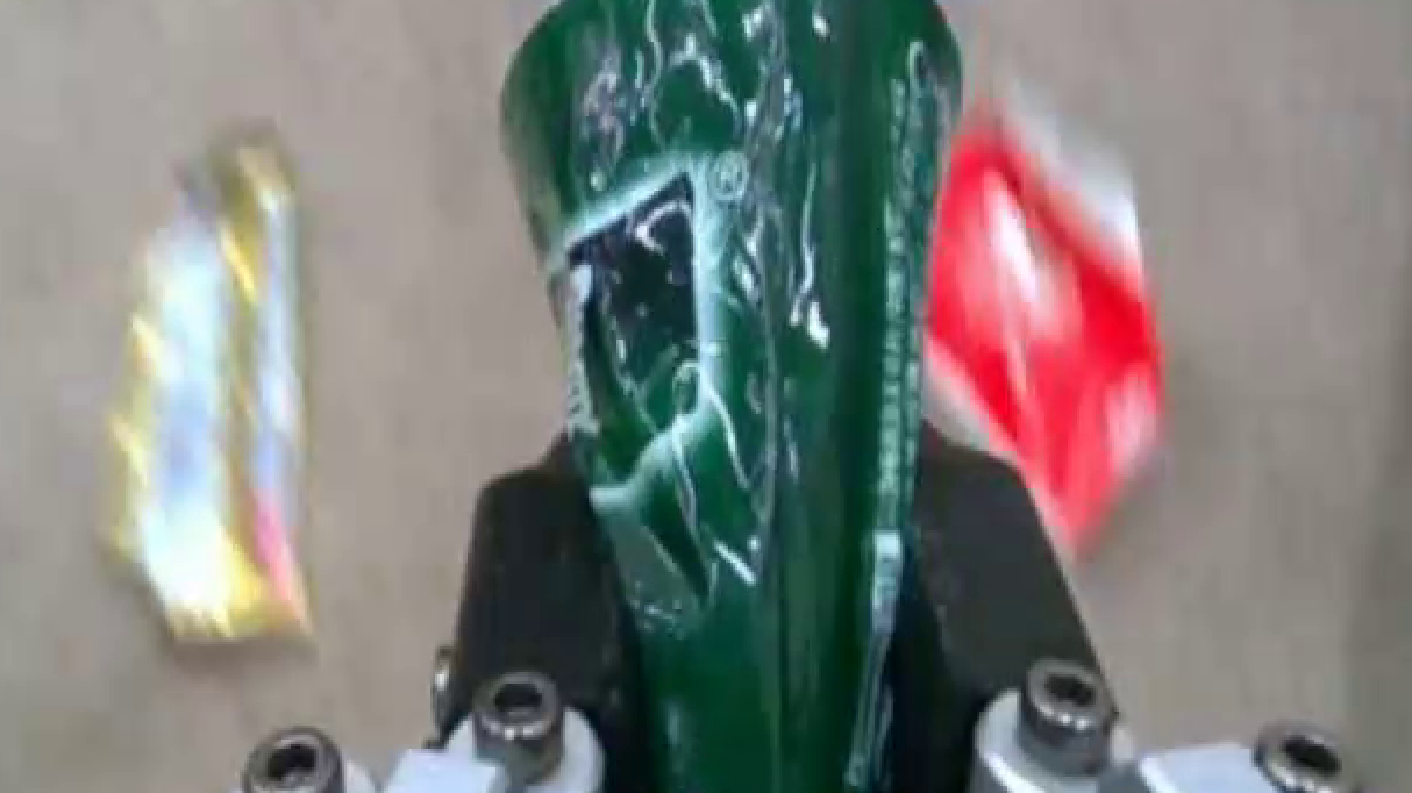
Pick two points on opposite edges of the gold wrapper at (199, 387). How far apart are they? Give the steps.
Real span ~ 7.2 cm
Endpoints: (126, 390), (300, 384)
Span in pixels = sqrt((300 - 126)**2 + (390 - 384)**2) = 174 px
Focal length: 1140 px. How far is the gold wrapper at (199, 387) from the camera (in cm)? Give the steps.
Distance from the camera = focal length * real span / span in pixels = 1140 * 7.2 / 174 = 47.2 cm
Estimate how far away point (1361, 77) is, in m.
0.63
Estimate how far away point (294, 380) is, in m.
0.50
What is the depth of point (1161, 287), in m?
0.55
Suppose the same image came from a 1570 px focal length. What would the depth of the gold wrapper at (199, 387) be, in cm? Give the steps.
Distance from the camera = focal length * real span / span in pixels = 1570 * 7.2 / 174 = 65.0 cm
